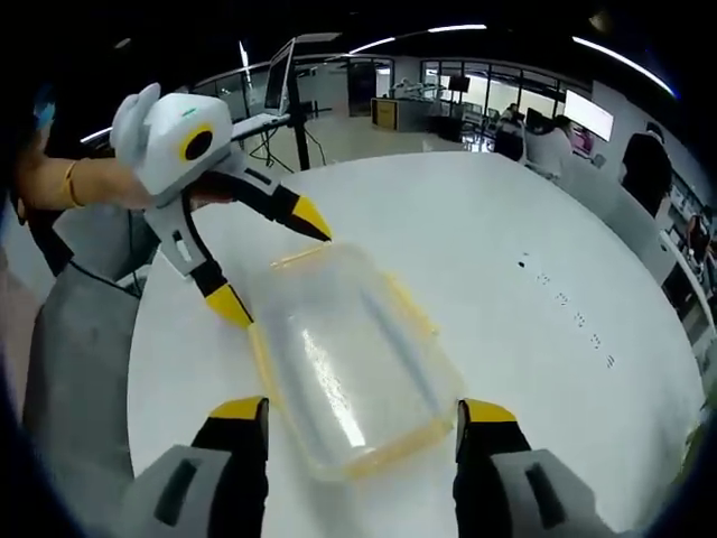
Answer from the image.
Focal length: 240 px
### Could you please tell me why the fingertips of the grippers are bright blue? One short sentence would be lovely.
The gripper fingertips are actually yellow and black, not blue.

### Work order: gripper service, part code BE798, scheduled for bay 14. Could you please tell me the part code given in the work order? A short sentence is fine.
The part code in the work order is BE798.

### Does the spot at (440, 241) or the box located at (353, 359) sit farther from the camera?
spot at (440, 241)

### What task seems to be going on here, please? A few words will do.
Handling a clear plastic container with grippers

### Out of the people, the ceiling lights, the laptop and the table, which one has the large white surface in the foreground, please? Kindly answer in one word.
Table

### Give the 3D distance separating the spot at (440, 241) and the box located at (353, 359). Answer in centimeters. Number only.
21.6

